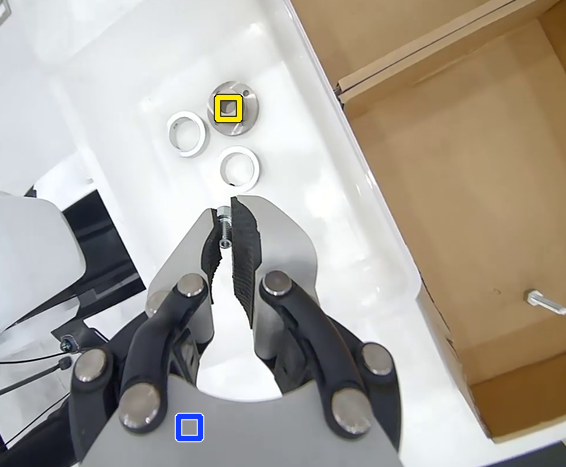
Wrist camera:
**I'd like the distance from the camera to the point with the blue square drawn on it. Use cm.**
5.5

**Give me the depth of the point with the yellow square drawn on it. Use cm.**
28.0

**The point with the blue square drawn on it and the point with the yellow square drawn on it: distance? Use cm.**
28.4

